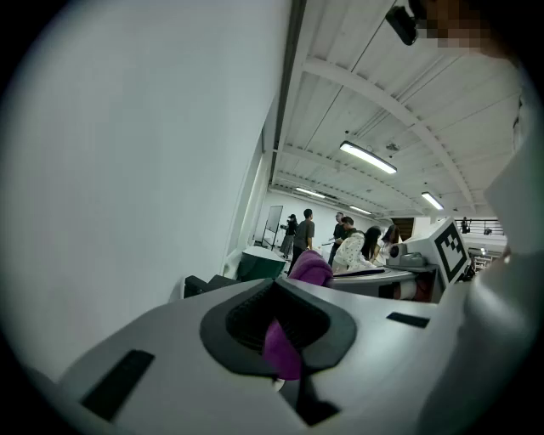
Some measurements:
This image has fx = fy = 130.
Checking: how far is point 363,203 from my camera right now? A rough figure will do. Answer in a sentence. It's about 4.5 m away.
Checking: how far is point 321,212 from my camera right now? A rough figure will do. Answer in a sentence. It's about 4.7 m away.
Checking: how far is point 227,168 from my camera right now? A rough figure will do. Answer in a sentence. It's about 0.6 m away.
